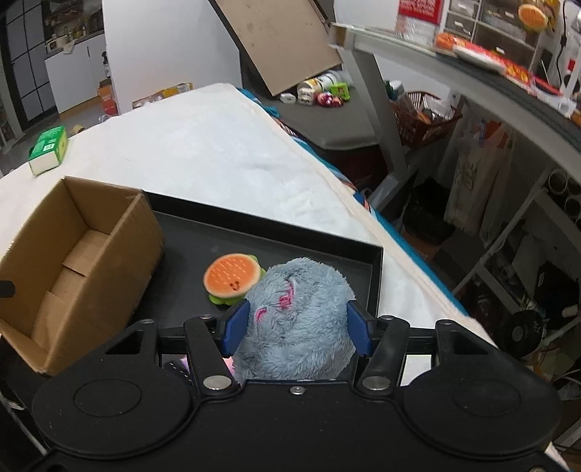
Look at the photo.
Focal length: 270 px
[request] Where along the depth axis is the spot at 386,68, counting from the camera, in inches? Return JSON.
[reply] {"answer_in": 29}
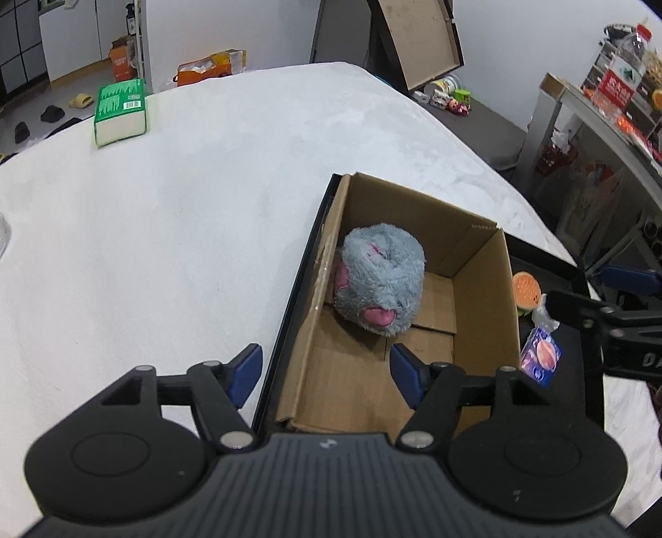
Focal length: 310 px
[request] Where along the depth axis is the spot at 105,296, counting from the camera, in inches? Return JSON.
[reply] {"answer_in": 10}
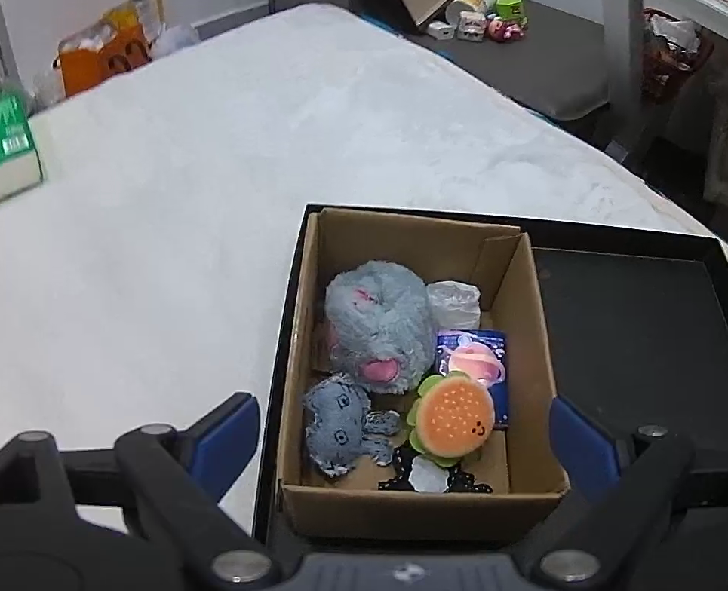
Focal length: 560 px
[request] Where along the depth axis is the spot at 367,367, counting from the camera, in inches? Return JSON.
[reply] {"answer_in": 14}
